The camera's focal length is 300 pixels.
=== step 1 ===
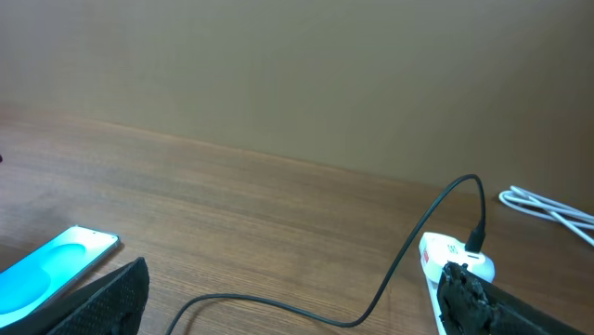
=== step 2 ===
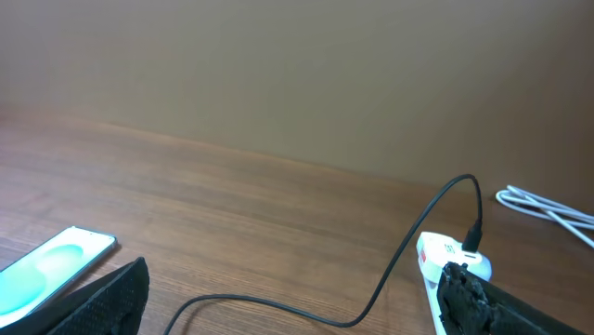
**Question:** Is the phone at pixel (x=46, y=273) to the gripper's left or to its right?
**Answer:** Left.

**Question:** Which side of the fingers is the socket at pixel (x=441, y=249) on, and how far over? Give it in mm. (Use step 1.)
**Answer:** Right: 160 mm.

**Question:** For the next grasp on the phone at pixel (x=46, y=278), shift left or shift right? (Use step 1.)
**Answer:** Left.

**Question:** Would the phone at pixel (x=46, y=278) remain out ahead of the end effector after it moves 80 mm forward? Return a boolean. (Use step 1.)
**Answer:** True

